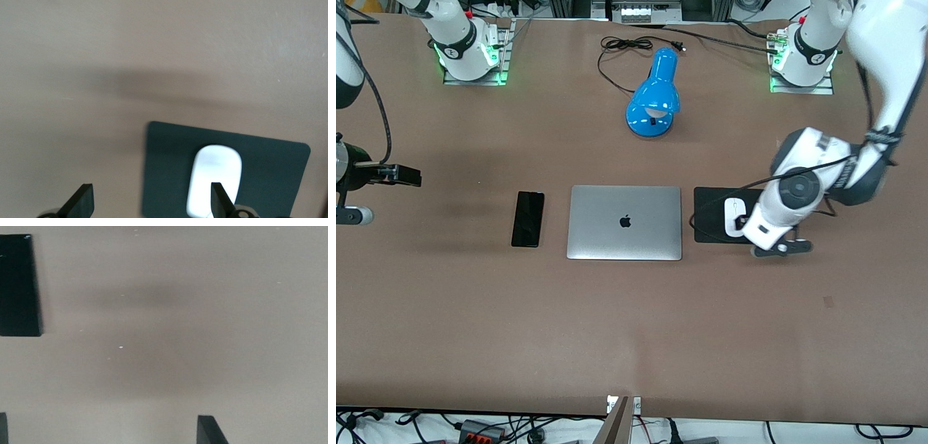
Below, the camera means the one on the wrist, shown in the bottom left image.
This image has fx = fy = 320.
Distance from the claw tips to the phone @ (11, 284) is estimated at 0.356 m.
